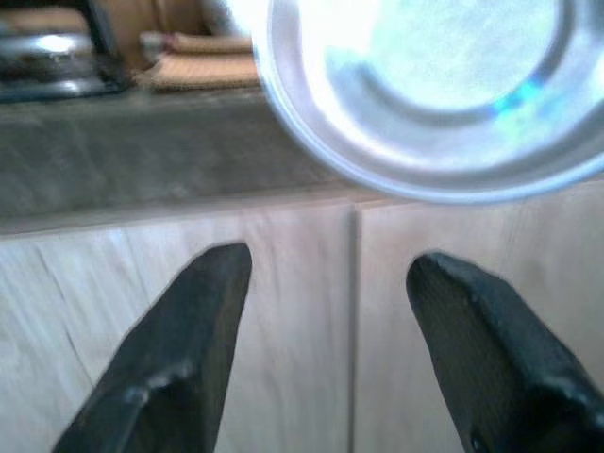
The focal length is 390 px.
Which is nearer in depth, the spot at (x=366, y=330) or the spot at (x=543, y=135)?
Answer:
the spot at (x=543, y=135)
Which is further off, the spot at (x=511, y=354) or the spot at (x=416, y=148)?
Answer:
the spot at (x=416, y=148)
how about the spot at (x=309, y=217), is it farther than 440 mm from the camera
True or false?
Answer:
false
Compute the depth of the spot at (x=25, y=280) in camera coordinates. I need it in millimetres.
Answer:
325 mm
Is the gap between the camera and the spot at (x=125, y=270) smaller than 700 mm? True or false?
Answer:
true
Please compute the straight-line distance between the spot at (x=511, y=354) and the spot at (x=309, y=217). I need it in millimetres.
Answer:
261 mm
